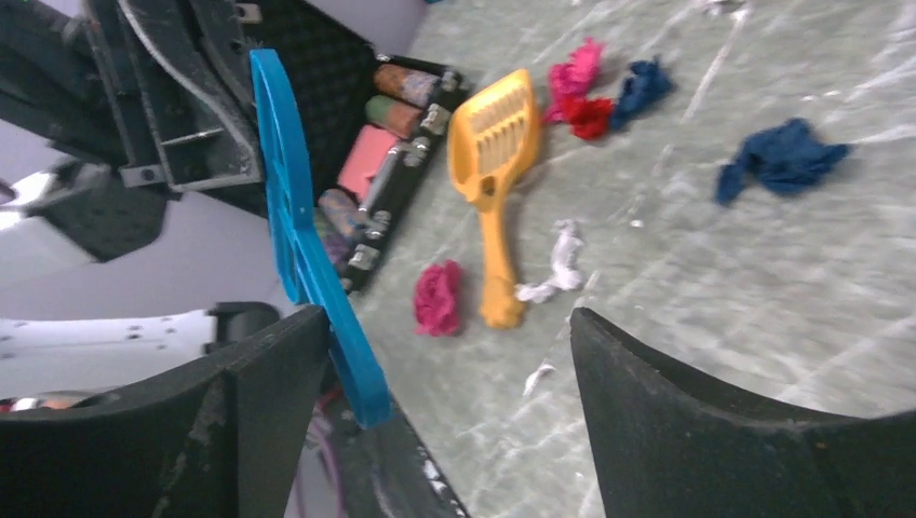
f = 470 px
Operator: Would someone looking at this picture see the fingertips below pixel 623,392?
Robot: no
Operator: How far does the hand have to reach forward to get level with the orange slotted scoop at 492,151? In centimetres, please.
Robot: 30.6 cm
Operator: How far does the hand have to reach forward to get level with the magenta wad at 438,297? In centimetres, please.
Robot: 16.4 cm
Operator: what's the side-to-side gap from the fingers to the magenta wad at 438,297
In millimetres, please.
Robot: 21 mm left
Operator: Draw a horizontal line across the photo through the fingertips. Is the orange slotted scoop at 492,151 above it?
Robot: yes
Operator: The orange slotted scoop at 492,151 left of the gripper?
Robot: no
